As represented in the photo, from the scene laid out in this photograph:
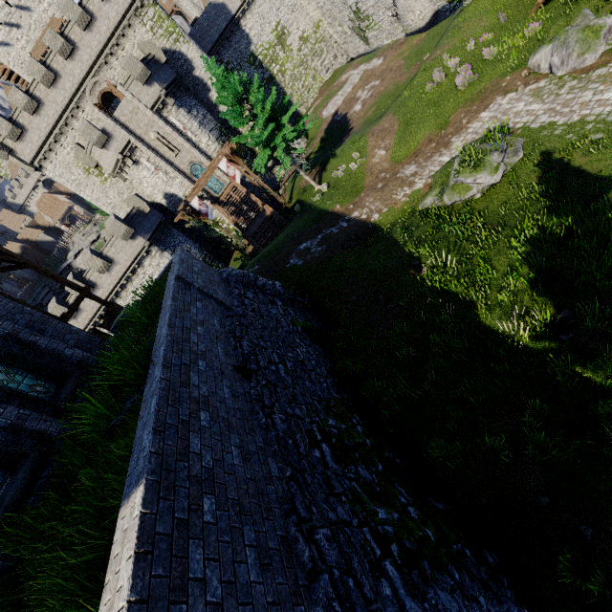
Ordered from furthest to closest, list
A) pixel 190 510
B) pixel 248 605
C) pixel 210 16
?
pixel 210 16 > pixel 190 510 > pixel 248 605

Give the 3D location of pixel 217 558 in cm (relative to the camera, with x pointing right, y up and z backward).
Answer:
(-95, -272, -329)

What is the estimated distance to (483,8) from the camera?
64.2 ft

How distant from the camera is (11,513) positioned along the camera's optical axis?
5844mm

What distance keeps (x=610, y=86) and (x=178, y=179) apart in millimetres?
32655

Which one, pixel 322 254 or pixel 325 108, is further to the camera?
pixel 325 108

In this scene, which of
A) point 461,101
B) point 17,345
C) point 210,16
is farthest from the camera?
point 210,16

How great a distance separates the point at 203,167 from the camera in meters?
32.5

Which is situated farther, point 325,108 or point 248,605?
point 325,108

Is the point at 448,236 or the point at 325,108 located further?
the point at 325,108

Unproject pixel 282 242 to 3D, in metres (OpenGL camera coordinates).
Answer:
(-1.60, 4.33, -20.86)

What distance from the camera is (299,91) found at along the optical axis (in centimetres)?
4184

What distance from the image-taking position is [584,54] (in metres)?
12.2

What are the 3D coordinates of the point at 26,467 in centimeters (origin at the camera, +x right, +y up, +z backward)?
(-603, -347, -660)

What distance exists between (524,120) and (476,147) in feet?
9.30

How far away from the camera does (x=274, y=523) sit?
421cm

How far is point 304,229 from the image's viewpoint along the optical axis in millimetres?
20703

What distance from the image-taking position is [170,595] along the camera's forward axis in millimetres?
2746

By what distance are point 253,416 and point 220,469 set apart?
67.2 inches

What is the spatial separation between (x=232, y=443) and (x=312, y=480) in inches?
63.3

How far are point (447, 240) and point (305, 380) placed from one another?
7694 millimetres

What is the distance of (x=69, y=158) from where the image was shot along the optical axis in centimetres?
3123

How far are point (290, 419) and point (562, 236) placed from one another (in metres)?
9.40
